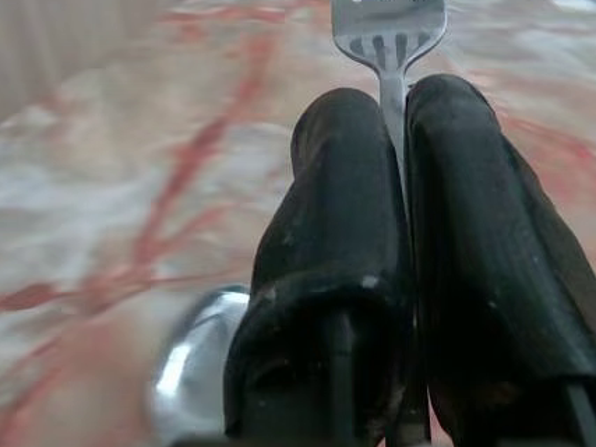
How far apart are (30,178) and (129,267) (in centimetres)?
10.6

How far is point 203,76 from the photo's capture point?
1.358 feet

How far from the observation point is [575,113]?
34.6 centimetres

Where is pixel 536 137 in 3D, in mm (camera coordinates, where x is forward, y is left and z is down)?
(323, -142, -51)

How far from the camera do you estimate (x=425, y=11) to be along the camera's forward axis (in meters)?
0.111

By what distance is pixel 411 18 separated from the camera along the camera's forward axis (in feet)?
0.361

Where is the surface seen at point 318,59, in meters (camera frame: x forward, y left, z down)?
(0.430, -0.016, -0.128)

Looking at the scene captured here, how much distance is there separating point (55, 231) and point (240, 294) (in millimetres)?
122

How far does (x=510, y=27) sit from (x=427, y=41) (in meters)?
0.426

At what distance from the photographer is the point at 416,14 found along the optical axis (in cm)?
11.0

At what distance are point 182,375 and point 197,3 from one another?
0.470m

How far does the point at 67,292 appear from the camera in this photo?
0.791ft

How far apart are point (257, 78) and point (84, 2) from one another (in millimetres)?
644

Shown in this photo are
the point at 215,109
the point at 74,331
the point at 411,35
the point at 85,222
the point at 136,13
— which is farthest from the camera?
the point at 136,13

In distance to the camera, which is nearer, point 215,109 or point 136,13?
point 215,109

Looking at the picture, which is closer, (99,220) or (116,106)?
(99,220)

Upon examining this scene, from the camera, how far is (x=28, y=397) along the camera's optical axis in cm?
20.1

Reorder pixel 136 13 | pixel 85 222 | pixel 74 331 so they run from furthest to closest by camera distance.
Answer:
1. pixel 136 13
2. pixel 85 222
3. pixel 74 331

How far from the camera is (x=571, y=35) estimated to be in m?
0.459

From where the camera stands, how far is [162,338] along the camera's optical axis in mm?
218

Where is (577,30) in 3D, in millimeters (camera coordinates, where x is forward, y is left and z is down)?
(467, -245, -169)

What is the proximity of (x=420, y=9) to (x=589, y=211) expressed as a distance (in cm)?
19.8

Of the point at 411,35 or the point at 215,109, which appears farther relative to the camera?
the point at 215,109
